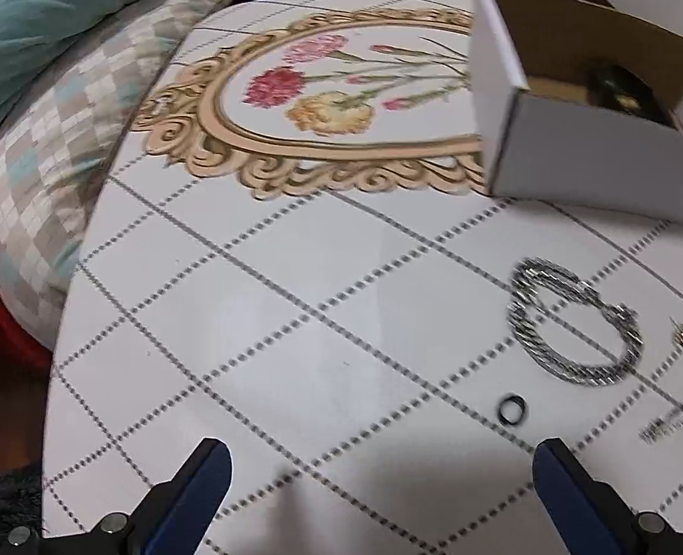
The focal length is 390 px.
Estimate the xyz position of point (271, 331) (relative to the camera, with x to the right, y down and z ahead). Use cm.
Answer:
(-3.1, 2.3, 16.8)

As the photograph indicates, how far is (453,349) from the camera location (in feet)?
0.502

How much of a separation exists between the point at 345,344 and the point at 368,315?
0.053 feet

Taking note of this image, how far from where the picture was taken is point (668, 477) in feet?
0.363

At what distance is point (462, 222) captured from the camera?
176 millimetres

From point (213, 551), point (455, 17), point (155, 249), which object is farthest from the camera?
point (455, 17)

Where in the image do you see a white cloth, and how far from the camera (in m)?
(252, 344), 0.167 m

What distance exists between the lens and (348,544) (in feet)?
0.415

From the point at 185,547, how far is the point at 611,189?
0.722ft

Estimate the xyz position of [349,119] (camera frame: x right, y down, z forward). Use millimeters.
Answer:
(3, -94, 215)

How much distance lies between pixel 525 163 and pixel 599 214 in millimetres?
58

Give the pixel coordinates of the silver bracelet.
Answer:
(575,329)

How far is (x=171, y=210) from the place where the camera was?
0.681ft

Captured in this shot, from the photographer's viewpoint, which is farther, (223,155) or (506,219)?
(223,155)

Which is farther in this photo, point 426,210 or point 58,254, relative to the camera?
point 58,254

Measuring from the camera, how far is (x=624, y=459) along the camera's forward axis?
120 millimetres

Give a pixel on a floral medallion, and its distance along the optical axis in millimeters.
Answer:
[327, 93], 229 millimeters

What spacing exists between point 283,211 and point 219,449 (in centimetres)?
12.4

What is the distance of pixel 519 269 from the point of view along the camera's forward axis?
0.534ft

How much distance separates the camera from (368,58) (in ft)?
0.790
